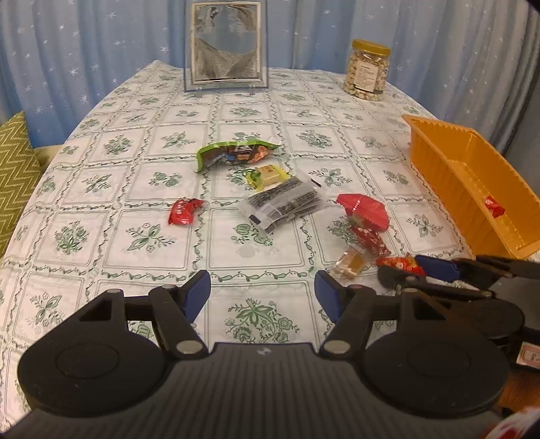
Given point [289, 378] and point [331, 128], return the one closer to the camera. Point [289, 378].
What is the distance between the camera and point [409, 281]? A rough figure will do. Around 6 inches.
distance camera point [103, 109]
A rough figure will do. Around 17 inches.
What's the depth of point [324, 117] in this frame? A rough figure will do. Around 16 inches.
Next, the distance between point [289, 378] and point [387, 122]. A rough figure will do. Around 20 inches.
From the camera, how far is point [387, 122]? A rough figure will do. Around 17 inches.
